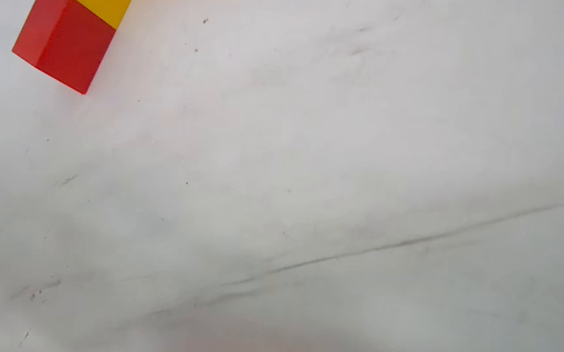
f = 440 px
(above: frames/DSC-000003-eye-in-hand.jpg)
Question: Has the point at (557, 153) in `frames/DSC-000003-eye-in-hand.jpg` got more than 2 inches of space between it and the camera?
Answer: yes

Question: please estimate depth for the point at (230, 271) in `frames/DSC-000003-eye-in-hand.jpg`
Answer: Roughly 6.4 inches from the viewpoint.

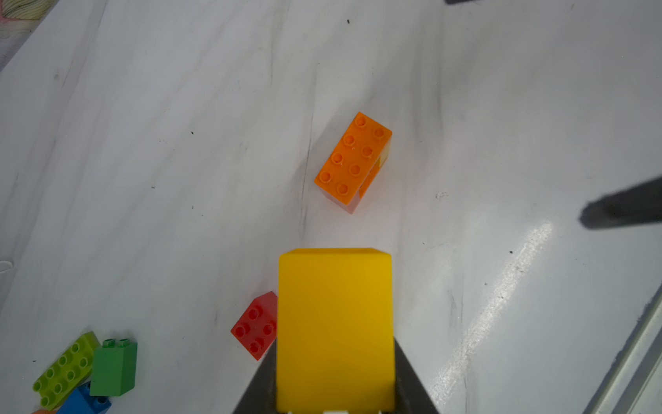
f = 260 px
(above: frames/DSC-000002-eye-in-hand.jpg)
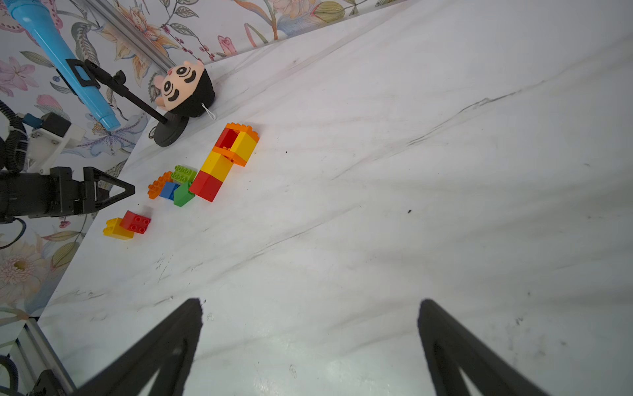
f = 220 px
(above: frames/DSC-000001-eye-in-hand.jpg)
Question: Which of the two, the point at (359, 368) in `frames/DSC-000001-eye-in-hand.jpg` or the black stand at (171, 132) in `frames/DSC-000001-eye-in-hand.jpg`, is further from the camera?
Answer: The farther one is the black stand at (171, 132) in `frames/DSC-000001-eye-in-hand.jpg`.

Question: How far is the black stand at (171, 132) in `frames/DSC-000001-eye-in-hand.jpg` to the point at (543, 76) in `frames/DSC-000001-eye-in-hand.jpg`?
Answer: Roughly 25.8 inches in a straight line.

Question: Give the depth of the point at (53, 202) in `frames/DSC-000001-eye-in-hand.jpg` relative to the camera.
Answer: It's 12.3 inches away.

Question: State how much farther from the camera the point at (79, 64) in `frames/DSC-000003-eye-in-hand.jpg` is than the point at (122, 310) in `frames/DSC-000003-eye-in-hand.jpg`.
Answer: The gap is 1.9 inches.

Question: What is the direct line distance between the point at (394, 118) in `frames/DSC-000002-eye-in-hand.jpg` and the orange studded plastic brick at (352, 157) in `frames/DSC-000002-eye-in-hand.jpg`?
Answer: Close to 3.5 inches.

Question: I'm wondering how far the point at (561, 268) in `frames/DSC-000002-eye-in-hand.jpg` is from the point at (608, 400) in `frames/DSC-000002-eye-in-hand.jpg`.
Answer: 3.8 inches

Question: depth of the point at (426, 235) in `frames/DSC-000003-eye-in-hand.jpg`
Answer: Maybe 5.4 inches.

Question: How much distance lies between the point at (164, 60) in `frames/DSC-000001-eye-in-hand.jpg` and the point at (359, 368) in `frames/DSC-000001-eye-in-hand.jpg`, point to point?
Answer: Approximately 36.1 inches.

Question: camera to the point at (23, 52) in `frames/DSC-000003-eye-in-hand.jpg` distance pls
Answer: Depth: 8.7 inches.

